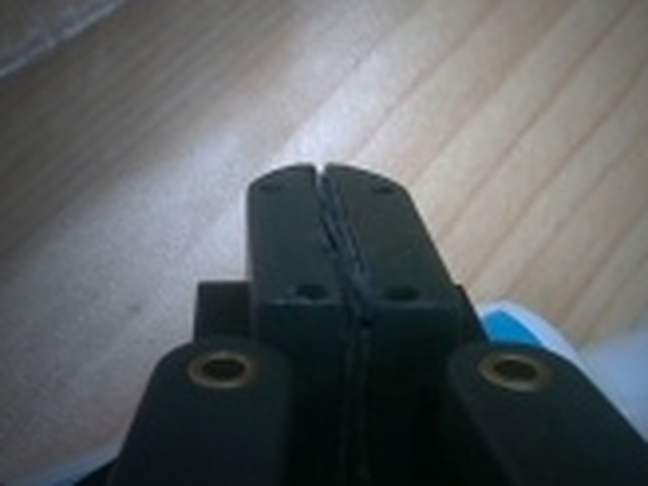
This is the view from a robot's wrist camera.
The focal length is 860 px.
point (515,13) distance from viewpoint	16.6 cm
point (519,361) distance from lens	7.9 cm
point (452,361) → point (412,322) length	0.7 cm
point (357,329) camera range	8.4 cm
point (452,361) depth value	7.9 cm
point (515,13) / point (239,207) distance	6.7 cm
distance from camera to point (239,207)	14.1 cm
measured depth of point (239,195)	14.2 cm
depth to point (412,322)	8.4 cm
